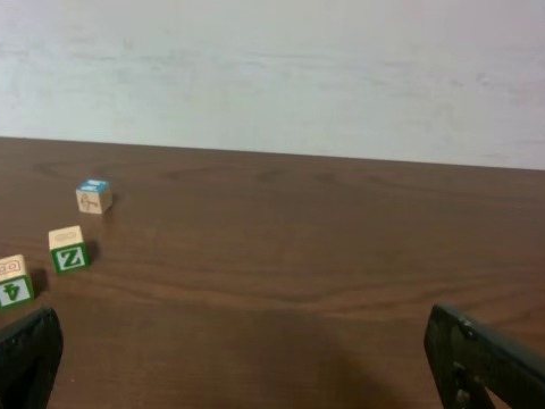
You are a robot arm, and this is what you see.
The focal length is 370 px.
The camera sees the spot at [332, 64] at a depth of 54.3 cm.
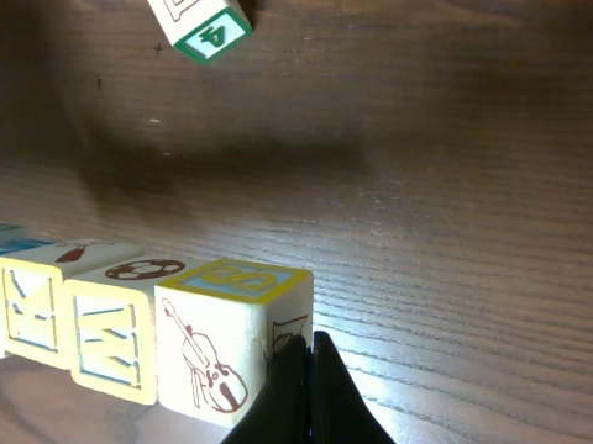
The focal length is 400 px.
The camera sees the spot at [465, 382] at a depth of 17.7 cm.
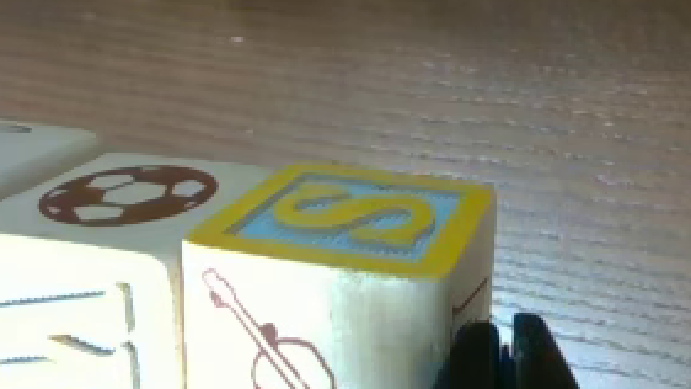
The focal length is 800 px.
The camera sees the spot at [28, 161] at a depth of 12.7 cm.
